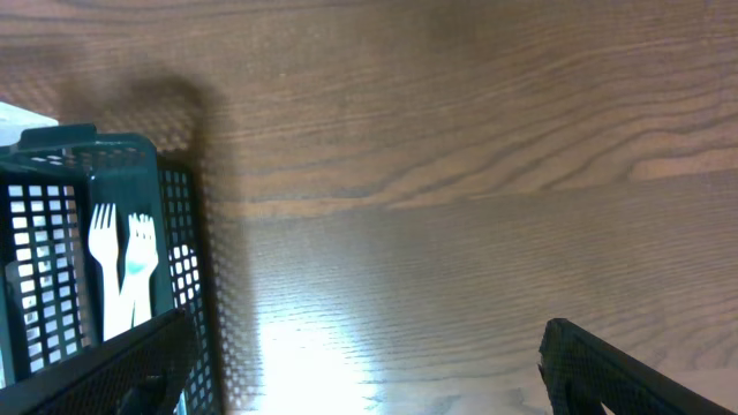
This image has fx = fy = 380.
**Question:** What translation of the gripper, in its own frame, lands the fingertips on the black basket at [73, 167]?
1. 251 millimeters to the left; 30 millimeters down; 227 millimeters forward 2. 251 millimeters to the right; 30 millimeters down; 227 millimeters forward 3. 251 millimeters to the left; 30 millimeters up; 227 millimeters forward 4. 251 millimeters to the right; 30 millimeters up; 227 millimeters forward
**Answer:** 1. 251 millimeters to the left; 30 millimeters down; 227 millimeters forward

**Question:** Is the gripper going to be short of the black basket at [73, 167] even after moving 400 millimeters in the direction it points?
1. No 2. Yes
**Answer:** 1. No

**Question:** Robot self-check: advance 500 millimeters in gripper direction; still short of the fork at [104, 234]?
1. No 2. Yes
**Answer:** 1. No

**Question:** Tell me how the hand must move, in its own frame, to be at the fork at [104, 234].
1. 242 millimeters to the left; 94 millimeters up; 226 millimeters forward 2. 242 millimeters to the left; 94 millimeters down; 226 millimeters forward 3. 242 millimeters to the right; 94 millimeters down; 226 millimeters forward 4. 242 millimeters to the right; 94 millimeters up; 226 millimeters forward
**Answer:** 2. 242 millimeters to the left; 94 millimeters down; 226 millimeters forward

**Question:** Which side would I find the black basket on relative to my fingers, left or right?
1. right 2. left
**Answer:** 2. left

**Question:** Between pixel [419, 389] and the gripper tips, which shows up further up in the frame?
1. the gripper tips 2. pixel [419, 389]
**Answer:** 1. the gripper tips

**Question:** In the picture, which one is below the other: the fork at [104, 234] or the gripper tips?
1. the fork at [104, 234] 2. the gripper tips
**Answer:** 2. the gripper tips

